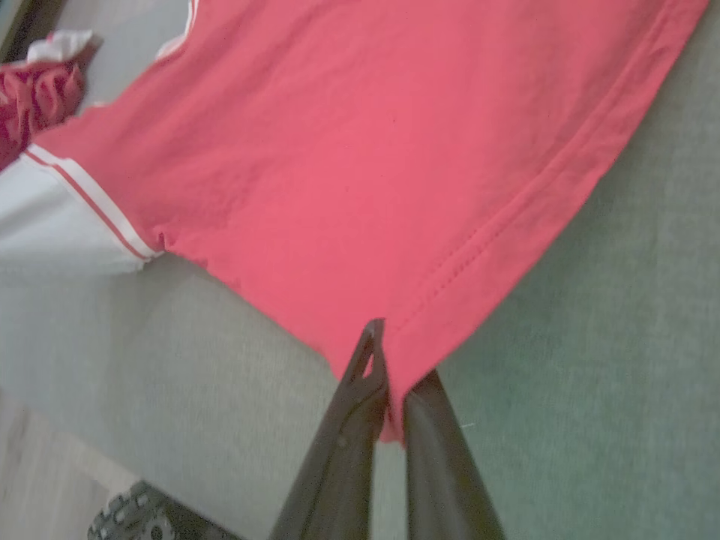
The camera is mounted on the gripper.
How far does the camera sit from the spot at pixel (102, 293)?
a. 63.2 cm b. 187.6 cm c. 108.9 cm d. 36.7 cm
d. 36.7 cm

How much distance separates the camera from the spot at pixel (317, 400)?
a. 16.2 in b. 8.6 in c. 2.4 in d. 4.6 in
b. 8.6 in

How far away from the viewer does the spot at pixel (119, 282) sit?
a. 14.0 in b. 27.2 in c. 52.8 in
a. 14.0 in

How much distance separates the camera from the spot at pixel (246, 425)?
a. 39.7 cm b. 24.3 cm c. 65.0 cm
b. 24.3 cm

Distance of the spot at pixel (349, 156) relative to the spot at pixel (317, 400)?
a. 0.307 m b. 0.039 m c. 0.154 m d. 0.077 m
c. 0.154 m

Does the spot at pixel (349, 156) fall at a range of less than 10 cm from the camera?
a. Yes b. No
b. No

